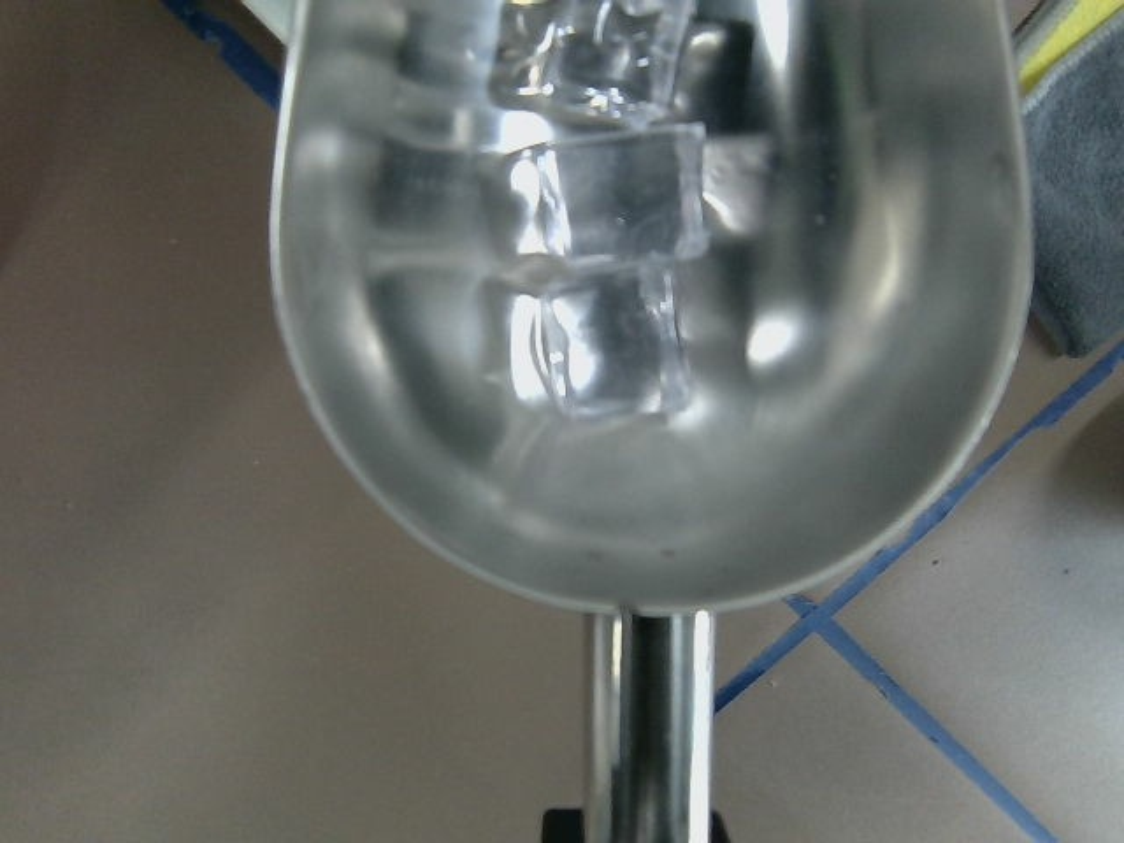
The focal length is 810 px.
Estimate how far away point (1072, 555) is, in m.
0.389
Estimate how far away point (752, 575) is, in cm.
10.1
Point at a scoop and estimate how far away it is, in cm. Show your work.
Location: (654, 285)
Endpoints: (320, 421), (986, 421)
Size in the image = 986 − 320 = 666 px
Real size ≈ 8.5 cm
Depth = focal length × real size / size in the image = 810 × 8.5 / 666 = 10.3 cm
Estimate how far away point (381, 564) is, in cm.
32.7
